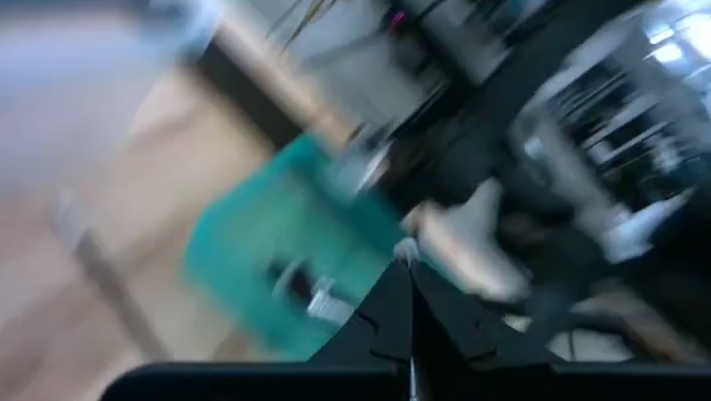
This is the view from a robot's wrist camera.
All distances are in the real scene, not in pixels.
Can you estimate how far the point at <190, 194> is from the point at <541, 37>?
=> 0.359 metres
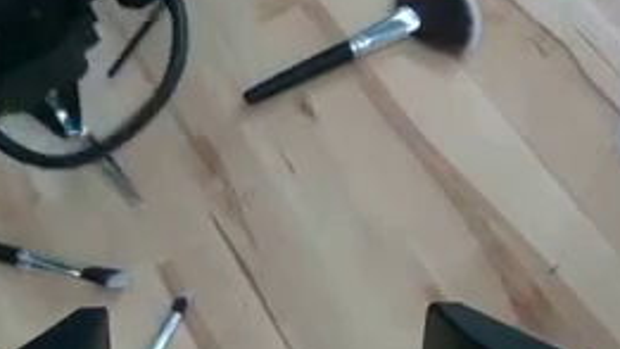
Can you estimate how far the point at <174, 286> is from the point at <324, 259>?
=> 0.088 metres
